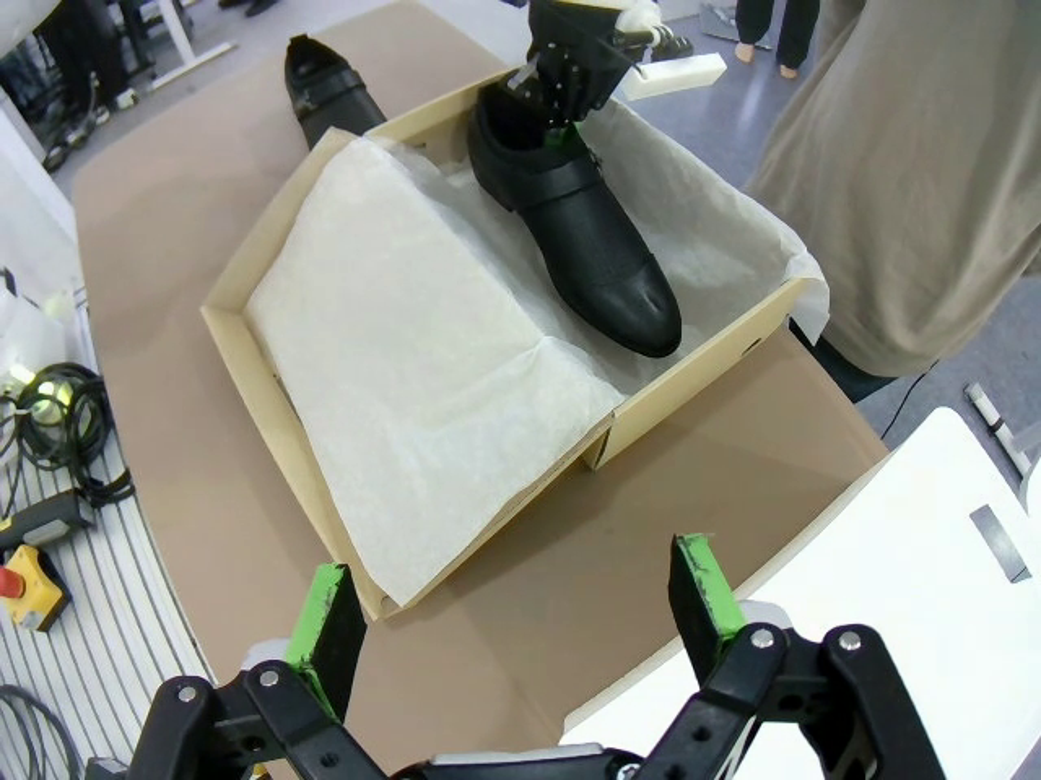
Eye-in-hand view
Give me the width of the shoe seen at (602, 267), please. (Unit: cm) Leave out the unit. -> 7.0
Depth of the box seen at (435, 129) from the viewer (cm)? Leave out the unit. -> 50.0
